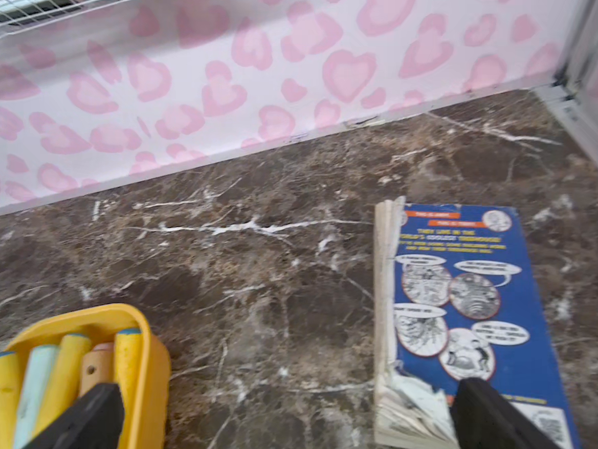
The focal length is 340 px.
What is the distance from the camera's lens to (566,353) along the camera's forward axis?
11.47 inches

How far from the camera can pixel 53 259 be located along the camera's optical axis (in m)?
0.46

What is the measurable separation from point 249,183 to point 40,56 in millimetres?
302

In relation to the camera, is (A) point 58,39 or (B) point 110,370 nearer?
(B) point 110,370

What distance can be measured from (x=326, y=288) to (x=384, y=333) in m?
0.08

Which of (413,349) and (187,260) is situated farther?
(187,260)

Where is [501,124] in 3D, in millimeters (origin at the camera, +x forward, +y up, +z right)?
(436, 117, 250)

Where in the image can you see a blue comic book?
[469, 313]

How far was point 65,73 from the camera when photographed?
0.43m

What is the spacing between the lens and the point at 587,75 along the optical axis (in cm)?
47.3

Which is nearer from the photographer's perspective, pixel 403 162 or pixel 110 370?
pixel 110 370

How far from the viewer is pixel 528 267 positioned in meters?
0.31

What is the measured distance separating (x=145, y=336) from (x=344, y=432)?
0.18 m

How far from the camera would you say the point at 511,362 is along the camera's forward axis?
27.1 cm

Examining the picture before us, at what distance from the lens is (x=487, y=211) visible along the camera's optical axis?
1.129 ft

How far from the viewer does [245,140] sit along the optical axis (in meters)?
0.53

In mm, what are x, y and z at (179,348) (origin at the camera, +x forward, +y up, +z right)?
(356, -119, -124)

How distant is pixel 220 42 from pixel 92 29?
6.05 inches
